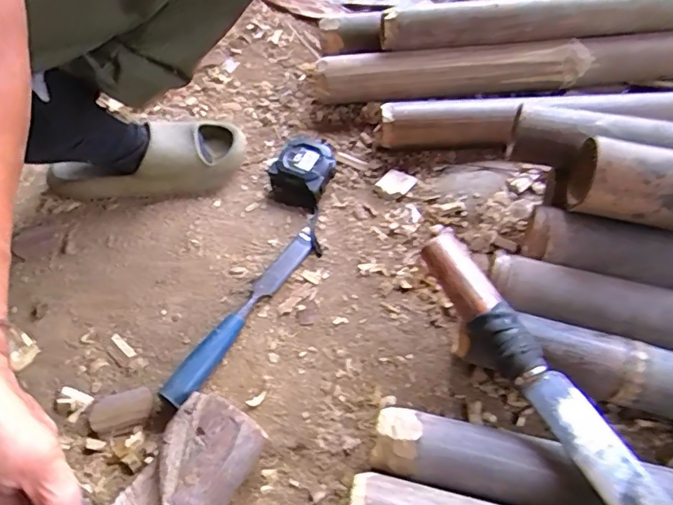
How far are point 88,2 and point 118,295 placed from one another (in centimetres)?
27.7

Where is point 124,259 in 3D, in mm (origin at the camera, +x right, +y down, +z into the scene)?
(-230, 8, 559)

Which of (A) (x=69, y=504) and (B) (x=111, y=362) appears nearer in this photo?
(A) (x=69, y=504)

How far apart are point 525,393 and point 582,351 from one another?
7.2 centimetres

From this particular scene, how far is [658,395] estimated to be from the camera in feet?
1.316

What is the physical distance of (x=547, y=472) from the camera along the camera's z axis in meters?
0.363

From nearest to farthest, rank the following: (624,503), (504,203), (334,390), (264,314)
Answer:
(624,503)
(334,390)
(264,314)
(504,203)

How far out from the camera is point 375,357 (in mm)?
481

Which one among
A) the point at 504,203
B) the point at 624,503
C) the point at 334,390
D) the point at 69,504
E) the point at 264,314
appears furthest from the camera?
the point at 504,203

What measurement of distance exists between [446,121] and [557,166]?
0.504ft

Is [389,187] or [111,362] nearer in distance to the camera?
[111,362]

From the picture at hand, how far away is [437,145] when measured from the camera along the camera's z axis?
2.091 feet

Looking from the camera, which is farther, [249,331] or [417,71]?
[417,71]

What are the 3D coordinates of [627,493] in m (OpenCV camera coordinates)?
(0.191, 0.158, 0.338)

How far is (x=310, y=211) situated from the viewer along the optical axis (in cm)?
59.4

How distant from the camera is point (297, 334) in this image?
0.500 m

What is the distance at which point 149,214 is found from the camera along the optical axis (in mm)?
601

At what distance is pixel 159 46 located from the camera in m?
0.493

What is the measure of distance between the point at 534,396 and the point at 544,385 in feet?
0.035

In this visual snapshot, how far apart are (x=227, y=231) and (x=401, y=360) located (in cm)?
24.2

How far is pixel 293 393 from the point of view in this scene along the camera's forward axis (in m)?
0.463

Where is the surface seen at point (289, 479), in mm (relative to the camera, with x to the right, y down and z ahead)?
(-39, 185, 421)

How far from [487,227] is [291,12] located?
530 millimetres
